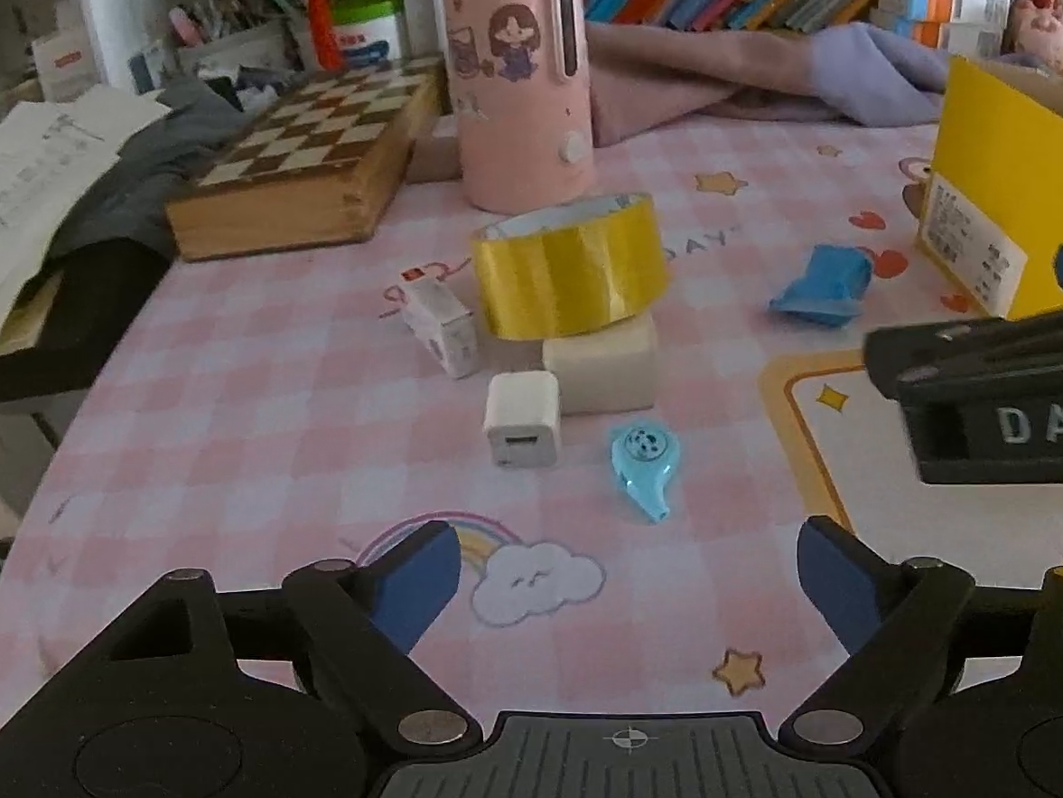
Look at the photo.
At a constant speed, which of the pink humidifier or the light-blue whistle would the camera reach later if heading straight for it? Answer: The pink humidifier
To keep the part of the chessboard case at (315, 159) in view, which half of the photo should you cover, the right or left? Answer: Right
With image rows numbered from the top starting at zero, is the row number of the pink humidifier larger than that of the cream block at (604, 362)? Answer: No
